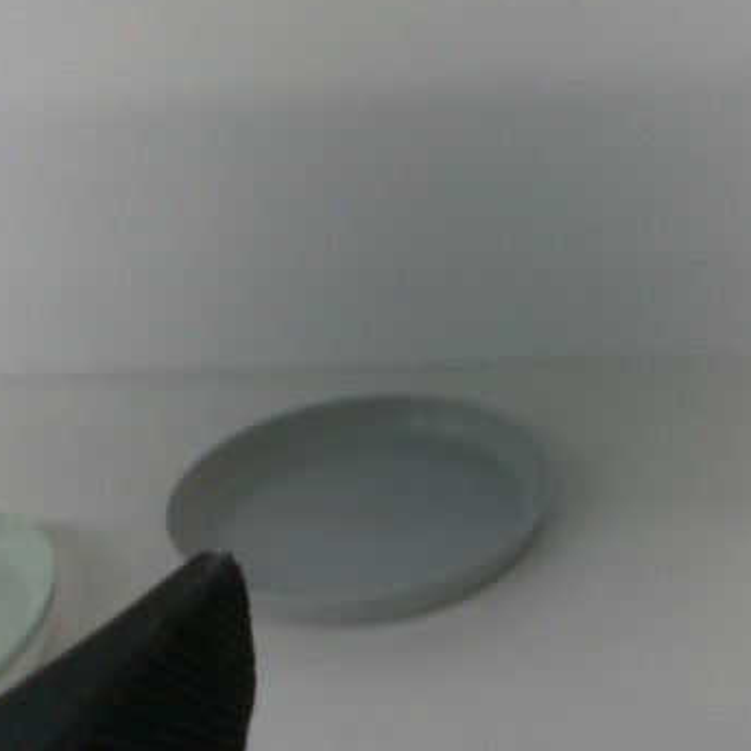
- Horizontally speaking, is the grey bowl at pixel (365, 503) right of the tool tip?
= No.
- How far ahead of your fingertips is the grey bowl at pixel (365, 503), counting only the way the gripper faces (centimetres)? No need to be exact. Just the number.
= 34
